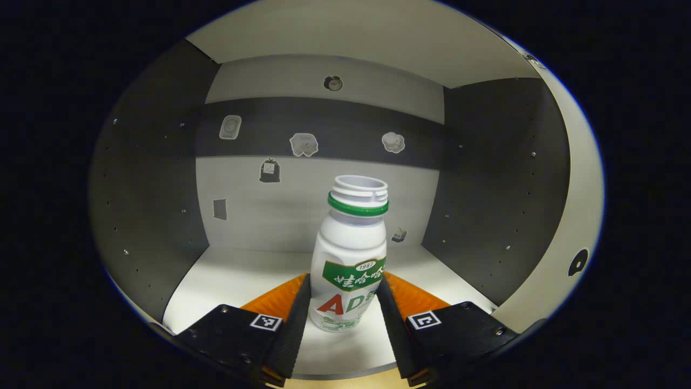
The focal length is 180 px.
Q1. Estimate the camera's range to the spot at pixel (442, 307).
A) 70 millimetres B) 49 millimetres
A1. A

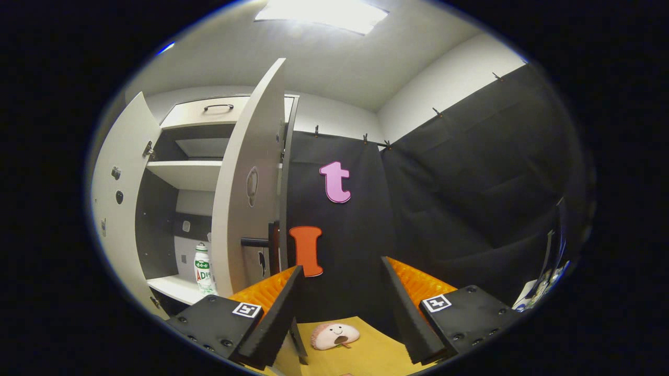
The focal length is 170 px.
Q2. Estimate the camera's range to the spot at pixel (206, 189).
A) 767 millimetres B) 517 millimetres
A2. B

